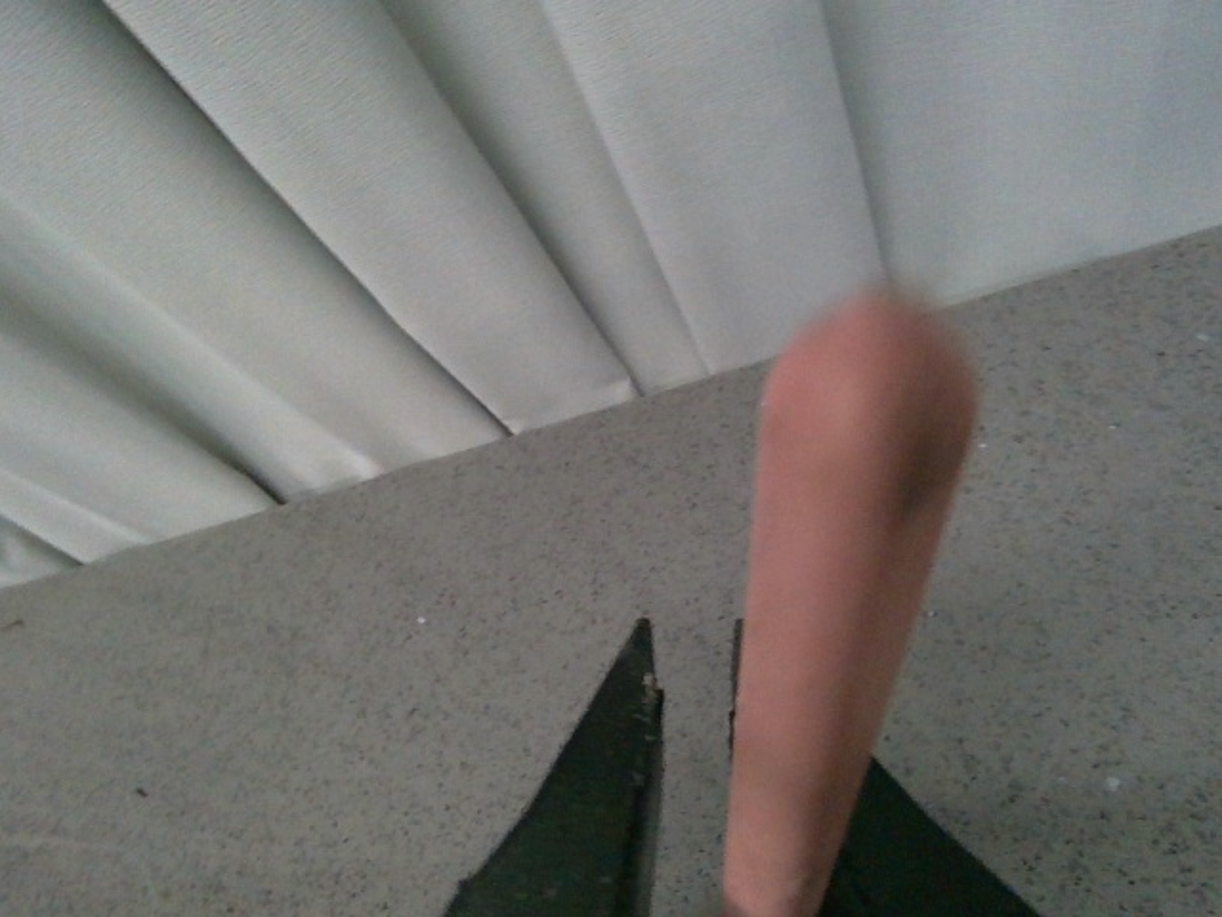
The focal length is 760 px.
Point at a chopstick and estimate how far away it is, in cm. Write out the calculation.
Location: (841, 595)
Opposite edges: (748, 598), (917, 615)
Size in pixels = sqrt((917 - 748)^2 + (615 - 598)^2) = 170 px
True size ≈ 1.0 cm
Depth = focal length * true size / size in pixels = 760 * 1.0 / 170 = 4.5 cm
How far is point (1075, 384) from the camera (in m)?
0.325
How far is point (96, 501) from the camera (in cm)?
49.4
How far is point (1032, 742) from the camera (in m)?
0.264
